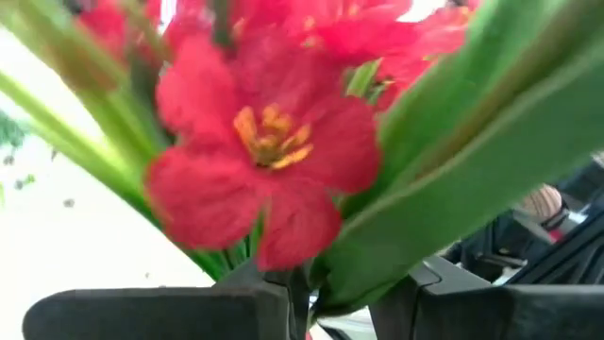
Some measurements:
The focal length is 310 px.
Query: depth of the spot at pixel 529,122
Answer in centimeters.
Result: 4.8 centimeters.
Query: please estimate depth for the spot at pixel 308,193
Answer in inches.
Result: 2.6 inches.
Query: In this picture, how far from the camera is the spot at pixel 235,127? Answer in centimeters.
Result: 6.6 centimeters.
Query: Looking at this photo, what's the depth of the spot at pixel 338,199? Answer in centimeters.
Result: 6.7 centimeters.
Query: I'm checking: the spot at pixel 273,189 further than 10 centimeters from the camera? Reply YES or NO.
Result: NO.
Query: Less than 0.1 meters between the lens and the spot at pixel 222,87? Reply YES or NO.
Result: YES.
